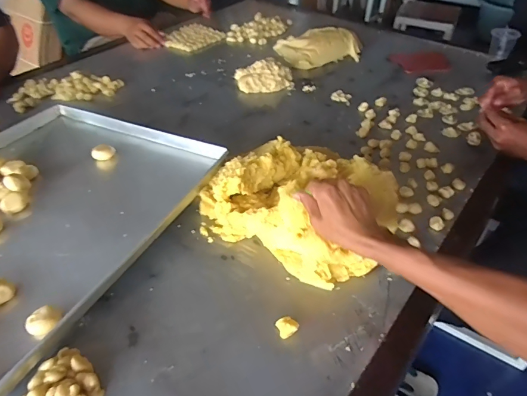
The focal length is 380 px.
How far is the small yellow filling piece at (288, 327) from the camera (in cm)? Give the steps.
Edge pixels: (279, 334), (299, 324)
Real size ≈ 3.0 cm
Size in pixels = √((299 − 279)² + (334 − 324)²) = 22 px
Depth = focal length × real size / size in pixels = 380 × 3.0 / 22 = 51.8 cm
